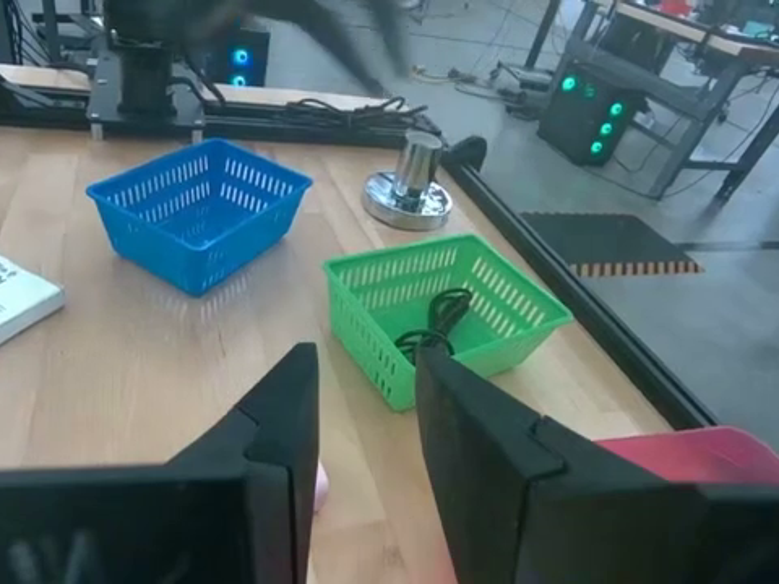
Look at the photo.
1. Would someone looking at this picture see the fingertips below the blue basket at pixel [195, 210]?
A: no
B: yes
B: yes
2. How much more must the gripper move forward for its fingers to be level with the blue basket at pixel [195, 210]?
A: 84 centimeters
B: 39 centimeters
B: 39 centimeters
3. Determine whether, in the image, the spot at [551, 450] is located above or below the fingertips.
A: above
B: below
B: below
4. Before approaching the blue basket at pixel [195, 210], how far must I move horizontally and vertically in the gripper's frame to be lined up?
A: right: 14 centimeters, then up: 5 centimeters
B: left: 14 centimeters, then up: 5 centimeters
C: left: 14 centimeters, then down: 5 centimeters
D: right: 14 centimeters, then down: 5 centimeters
C: left: 14 centimeters, then down: 5 centimeters
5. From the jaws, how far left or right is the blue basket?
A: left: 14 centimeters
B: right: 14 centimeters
A: left: 14 centimeters
